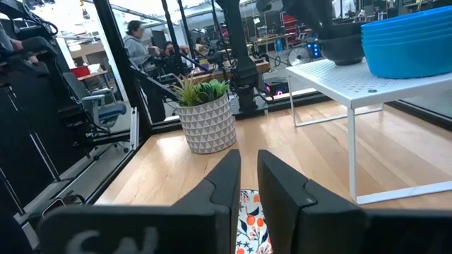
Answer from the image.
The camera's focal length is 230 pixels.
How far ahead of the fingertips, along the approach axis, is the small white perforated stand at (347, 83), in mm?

244

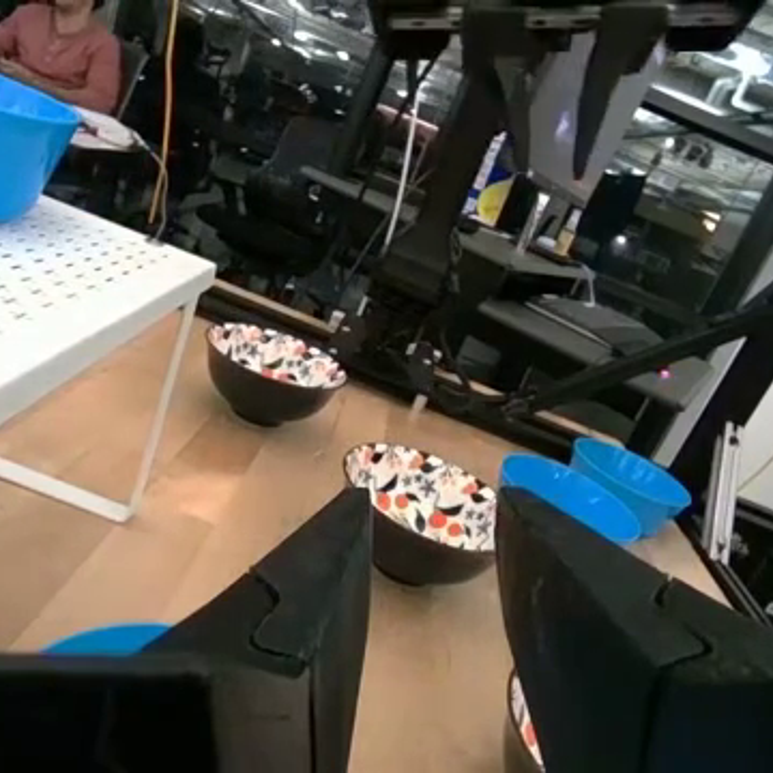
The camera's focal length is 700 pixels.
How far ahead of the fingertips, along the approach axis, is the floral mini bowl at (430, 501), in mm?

345

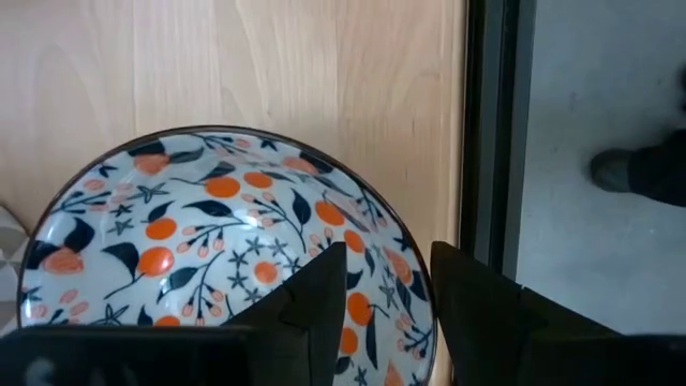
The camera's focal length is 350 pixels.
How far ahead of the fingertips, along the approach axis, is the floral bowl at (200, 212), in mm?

40

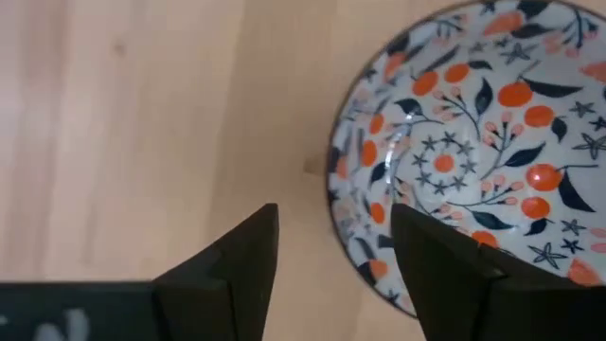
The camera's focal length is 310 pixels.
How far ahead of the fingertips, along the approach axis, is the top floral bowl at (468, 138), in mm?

59

